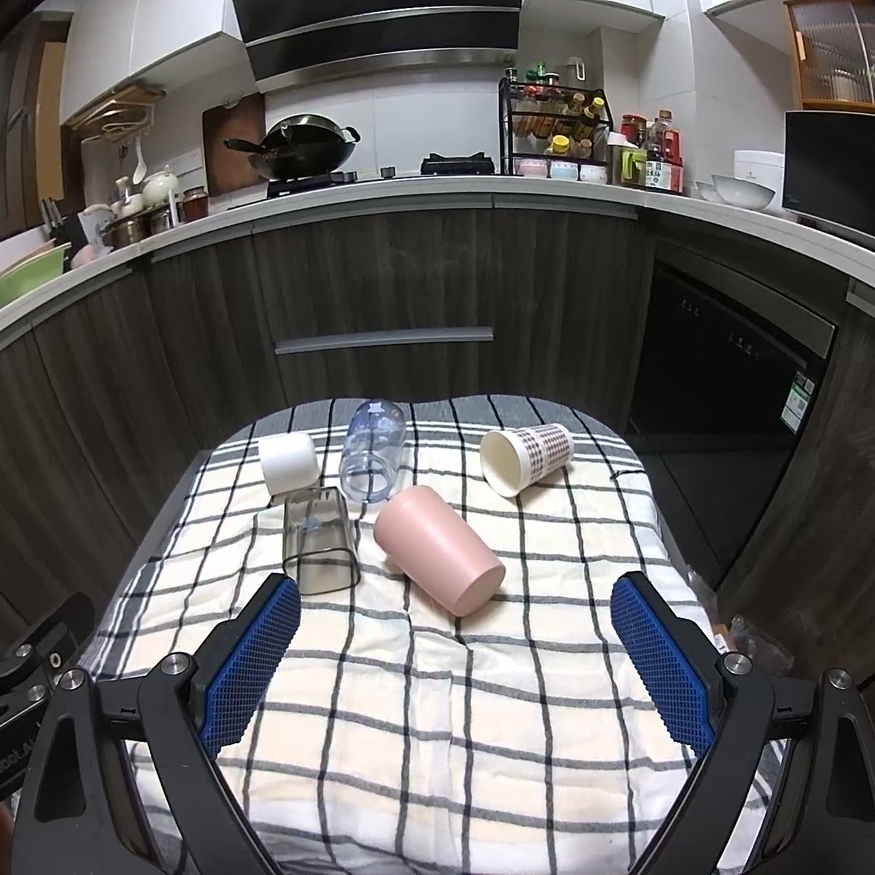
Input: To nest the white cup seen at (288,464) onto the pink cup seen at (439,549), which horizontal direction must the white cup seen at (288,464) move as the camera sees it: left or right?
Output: right
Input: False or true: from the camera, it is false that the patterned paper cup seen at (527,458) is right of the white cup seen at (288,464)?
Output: false
